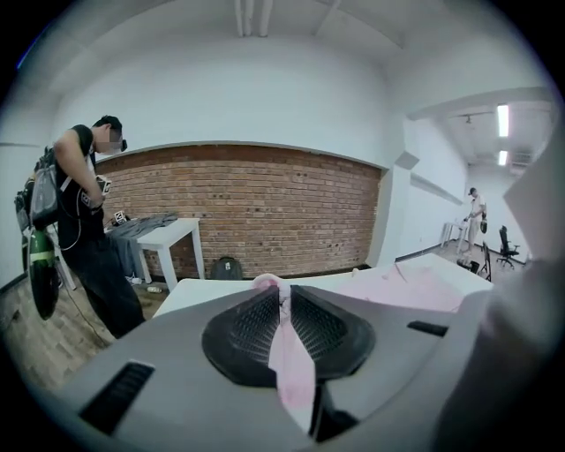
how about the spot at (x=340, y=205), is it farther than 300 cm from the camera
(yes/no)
no
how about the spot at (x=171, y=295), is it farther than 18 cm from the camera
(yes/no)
yes
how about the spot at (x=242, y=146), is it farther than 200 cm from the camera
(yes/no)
no
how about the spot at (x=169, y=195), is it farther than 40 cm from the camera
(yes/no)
yes
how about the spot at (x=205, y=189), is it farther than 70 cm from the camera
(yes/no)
yes
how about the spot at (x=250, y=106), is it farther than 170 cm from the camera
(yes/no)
no
